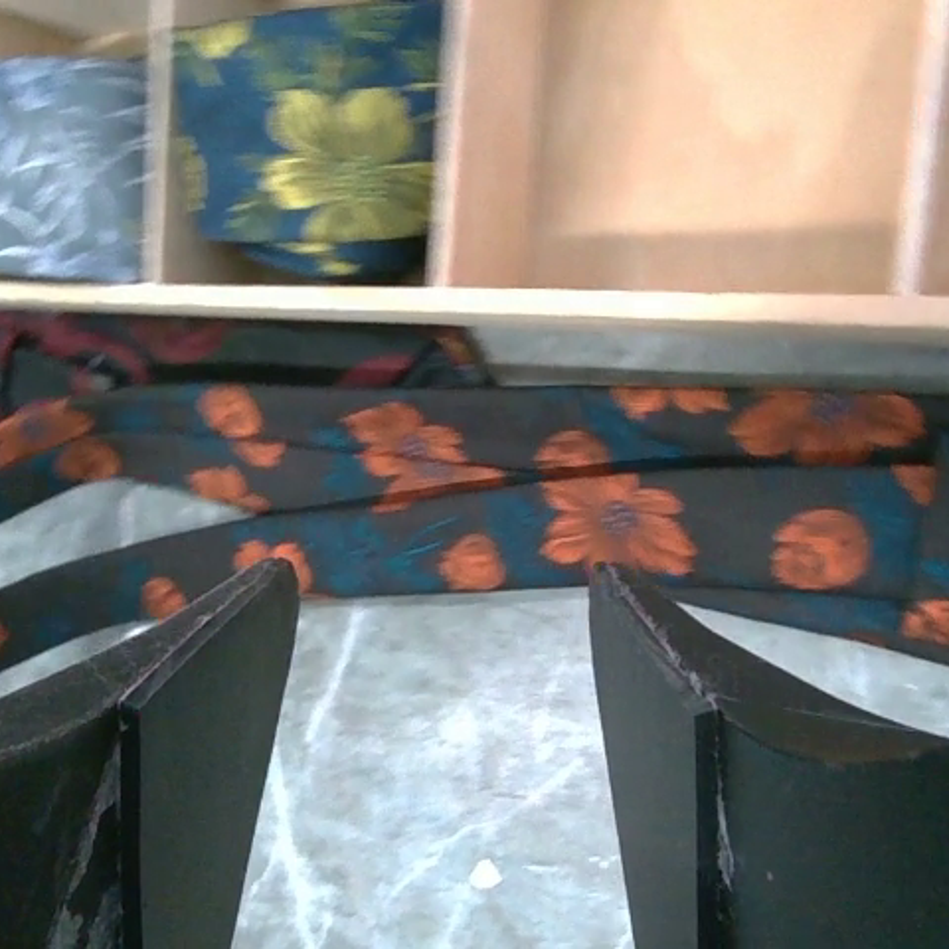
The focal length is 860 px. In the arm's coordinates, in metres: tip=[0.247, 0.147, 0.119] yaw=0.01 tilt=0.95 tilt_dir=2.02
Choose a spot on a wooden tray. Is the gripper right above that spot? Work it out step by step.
Wooden tray: at (689, 159)
Going straight down, the gripper lands at: (642, 525)
Error right in the image ≈ 0.010 m
Error up in the image ≈ 0.100 m
Image right, in the arm's axes = (cos(yaw), sin(yaw)) = (cos(0.01), sin(0.01)) = (1.000, 0.010)
Image up, in the arm's axes = (-sin(yaw), cos(yaw)) = (-0.010, 1.000)
Move = error right · image right + error up · image up = 0.010 · (1.000, 0.010) + 0.100 · (-0.010, 1.000) = (0.009, 0.100) m
Target = tip + move = (0.247, 0.147) + (0.009, 0.100) = (0.256, 0.247) m
Length of the move = √(0.009² + 0.100²) = 0.100 m
Lined up (within 0.02 m)? 0.100 ≥ 0.02, so no
